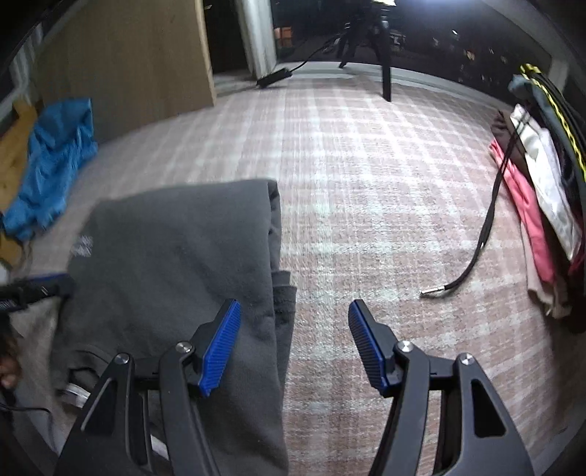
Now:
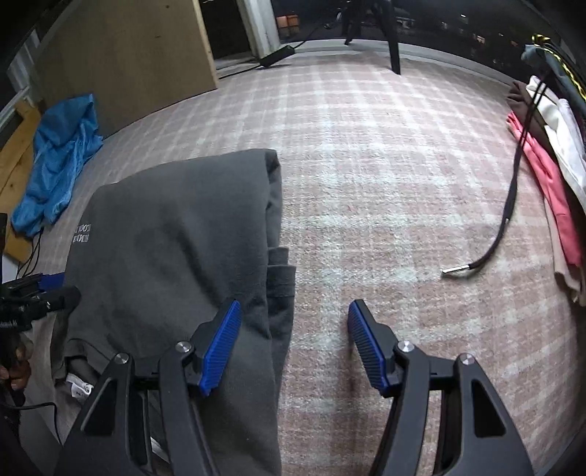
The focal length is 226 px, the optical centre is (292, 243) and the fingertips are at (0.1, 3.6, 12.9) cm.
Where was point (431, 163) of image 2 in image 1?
[415, 193]
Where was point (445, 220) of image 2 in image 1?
[425, 247]
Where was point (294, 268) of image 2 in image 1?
[295, 287]
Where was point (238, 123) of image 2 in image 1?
[236, 146]
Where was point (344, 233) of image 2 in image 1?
[336, 258]
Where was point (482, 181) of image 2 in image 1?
[460, 209]
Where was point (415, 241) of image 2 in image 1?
[398, 266]
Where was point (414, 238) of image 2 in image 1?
[396, 264]
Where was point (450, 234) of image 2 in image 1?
[429, 259]
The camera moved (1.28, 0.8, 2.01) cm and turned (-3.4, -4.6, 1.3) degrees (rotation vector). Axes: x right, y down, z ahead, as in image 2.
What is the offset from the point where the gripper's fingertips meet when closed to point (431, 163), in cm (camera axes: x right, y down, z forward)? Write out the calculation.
In image 1: (415, 193)
Lens distortion: too large to triangulate
Depth ≈ 17.0 cm
Right of the camera ≈ 12.8 cm
Down from the camera ≈ -7.5 cm
Offset = (right, down, depth) - fingertips = (12.8, -7.5, 17.0) - (0.1, 3.6, 12.9) = (12.7, -11.1, 4.1) cm
Between the fingers? no
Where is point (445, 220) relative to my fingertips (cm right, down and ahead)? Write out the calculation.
In image 1: (425, 247)
Lens distortion: too large to triangulate
Depth ≈ 14.3 cm
Right of the camera ≈ 11.6 cm
Down from the camera ≈ -1.8 cm
Offset = (right, down, depth) - fingertips = (11.6, -1.8, 14.3) - (0.1, 3.6, 12.9) = (11.5, -5.4, 1.4) cm
Between the fingers? no
